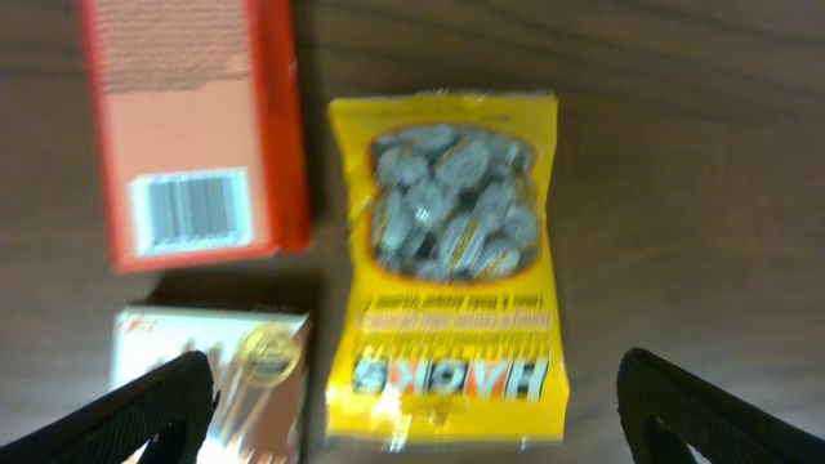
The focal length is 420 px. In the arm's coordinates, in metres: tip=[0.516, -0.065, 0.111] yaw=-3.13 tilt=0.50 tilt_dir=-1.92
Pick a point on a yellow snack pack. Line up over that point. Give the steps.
Yellow snack pack: at (444, 258)
Spot straight below the gripper: (371, 317)
Error right in the picture: about 0.030 m
Error up in the picture: about 0.026 m
Picture right, in the arm's axes = (cos(yaw), sin(yaw)) = (cos(-3.13), sin(-3.13)) = (-1.000, -0.012)
Picture up, in the arm's axes = (-sin(yaw), cos(yaw)) = (0.012, -1.000)
Move = error right * picture right + error up * picture up = 0.030 * (-1.000, -0.012) + 0.026 * (0.012, -1.000) = (-0.030, -0.026) m
Target = tip + move = (0.516, -0.065) + (-0.030, -0.026) = (0.486, -0.091) m
Distance to move = sqrt((-0.030)^2 + (-0.026)^2) = 0.040 m
Lined up already (within 0.02 m)? 0.040 >= 0.02, so no
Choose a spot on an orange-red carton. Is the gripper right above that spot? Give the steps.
Orange-red carton: at (194, 129)
Spot straight below the gripper: (371, 317)
Error right in the picture: about -0.069 m
Error up in the picture: about 0.075 m
Picture right, in the arm's axes = (cos(yaw), sin(yaw)) = (cos(-3.13), sin(-3.13)) = (-1.000, -0.012)
Picture up, in the arm's axes = (-sin(yaw), cos(yaw)) = (0.012, -1.000)
Move = error right * picture right + error up * picture up = -0.069 * (-1.000, -0.012) + 0.075 * (0.012, -1.000) = (0.070, -0.074) m
Target = tip + move = (0.516, -0.065) + (0.070, -0.074) = (0.586, -0.139) m
Distance to move = sqrt(0.070^2 + (-0.074)^2) = 0.102 m
Lined up (within 0.02 m)? 0.102 >= 0.02, so no
